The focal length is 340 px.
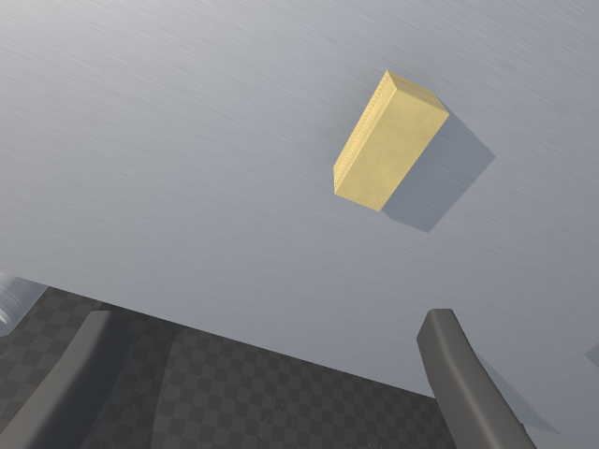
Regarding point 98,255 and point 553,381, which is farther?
point 553,381

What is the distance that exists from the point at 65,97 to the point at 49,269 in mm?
193

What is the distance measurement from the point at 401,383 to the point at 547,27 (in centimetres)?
39.9

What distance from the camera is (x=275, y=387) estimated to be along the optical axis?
0.608 metres

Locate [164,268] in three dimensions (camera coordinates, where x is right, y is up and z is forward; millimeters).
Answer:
(-129, -42, 325)

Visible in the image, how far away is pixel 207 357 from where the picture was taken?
59.4 cm

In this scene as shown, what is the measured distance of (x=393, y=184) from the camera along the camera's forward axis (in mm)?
210

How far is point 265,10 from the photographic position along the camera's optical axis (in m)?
0.187

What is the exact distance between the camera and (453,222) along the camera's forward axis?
0.270 meters

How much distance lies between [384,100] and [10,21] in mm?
220

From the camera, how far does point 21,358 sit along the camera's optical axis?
0.483 metres

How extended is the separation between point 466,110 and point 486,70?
0.080 ft

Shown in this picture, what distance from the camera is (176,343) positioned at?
1.933 feet

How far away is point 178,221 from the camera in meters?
0.286

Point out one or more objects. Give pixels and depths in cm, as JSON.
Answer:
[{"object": "block", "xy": [387, 140], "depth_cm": 19.2}]

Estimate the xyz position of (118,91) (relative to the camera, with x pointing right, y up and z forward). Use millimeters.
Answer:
(-117, 86, 219)

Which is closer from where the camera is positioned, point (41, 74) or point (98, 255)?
point (41, 74)

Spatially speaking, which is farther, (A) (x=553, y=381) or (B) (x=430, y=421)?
(B) (x=430, y=421)
